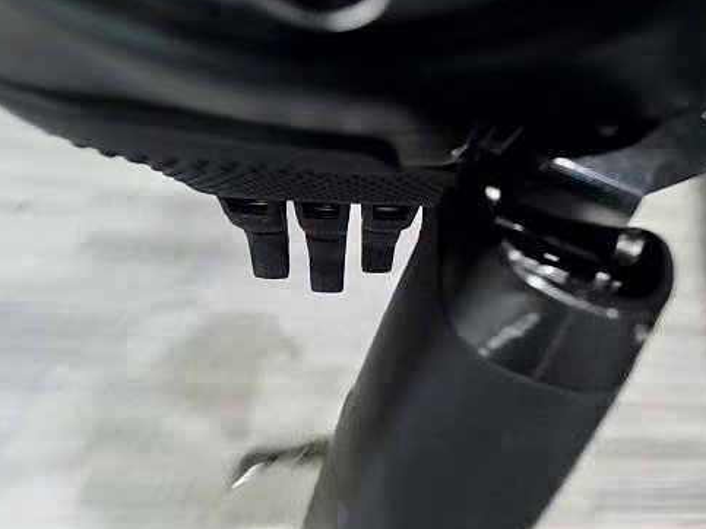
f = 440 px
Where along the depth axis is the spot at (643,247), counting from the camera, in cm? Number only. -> 7.2
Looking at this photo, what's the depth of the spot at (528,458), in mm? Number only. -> 77
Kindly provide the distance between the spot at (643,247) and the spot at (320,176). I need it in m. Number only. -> 0.057
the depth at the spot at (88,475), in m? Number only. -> 0.546
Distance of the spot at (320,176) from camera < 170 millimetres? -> Yes
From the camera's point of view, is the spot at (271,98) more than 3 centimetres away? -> Yes
